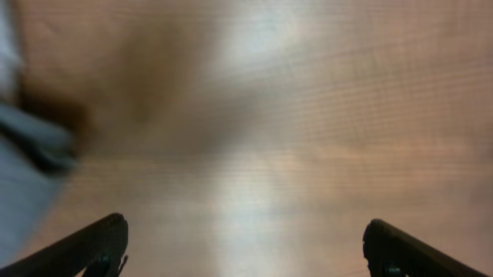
Tell me whether the jaws would still fall short of the grey garment at (x=35, y=141) once pushed 210 mm along their axis.

no

Please report the left/right offset of the grey garment at (x=35, y=141) from the gripper.

left: 197 mm

